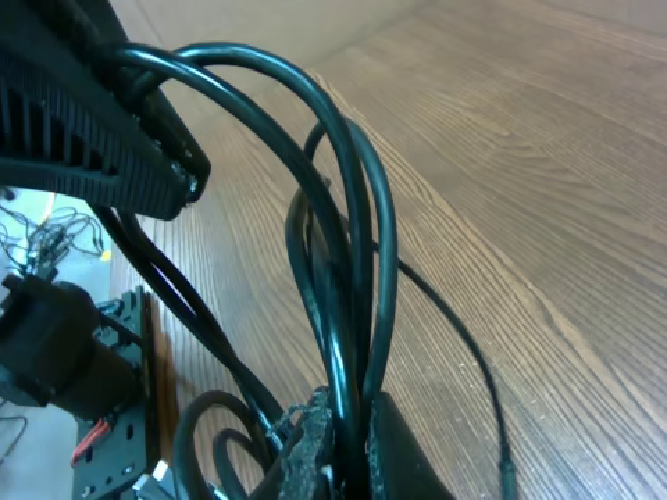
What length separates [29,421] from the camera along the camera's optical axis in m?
1.767

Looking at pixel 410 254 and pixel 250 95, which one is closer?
pixel 410 254

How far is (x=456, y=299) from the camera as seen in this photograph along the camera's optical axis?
41.2 centimetres

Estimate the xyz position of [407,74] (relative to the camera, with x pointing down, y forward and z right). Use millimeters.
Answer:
(-287, 727, 122)

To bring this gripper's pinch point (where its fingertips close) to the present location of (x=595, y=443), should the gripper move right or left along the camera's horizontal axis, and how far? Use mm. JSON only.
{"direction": "right", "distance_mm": 172}

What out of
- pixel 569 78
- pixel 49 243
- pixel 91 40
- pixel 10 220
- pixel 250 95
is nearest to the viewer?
pixel 91 40

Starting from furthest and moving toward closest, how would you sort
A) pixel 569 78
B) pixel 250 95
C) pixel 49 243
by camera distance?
1. pixel 49 243
2. pixel 250 95
3. pixel 569 78

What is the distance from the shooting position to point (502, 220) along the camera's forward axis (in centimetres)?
45.4

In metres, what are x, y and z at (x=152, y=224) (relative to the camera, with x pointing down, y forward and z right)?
(-0.039, 0.701, -0.273)

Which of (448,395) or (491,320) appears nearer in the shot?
(448,395)

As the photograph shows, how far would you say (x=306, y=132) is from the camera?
2.351 ft

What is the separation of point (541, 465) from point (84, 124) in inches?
12.94

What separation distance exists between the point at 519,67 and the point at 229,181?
18.04 inches

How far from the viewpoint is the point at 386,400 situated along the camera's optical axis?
86 millimetres

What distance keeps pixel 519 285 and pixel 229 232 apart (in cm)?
37.8

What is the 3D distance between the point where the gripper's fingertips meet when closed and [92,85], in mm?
92

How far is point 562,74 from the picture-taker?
580 mm

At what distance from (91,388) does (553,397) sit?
0.379 metres

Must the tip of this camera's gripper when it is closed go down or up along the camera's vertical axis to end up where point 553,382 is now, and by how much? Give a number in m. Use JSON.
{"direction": "down", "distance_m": 0.067}

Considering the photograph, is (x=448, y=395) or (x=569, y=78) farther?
(x=569, y=78)

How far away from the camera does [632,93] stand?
0.507m

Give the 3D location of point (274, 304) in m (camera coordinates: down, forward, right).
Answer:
(0.059, 0.493, -0.063)

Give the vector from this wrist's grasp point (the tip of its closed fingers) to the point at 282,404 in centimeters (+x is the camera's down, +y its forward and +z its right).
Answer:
(10.4, 31.3, -5.1)

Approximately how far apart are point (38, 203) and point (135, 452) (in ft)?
10.175

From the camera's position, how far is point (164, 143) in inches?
4.35

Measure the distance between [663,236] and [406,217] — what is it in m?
0.247

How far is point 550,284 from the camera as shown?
1.265 ft
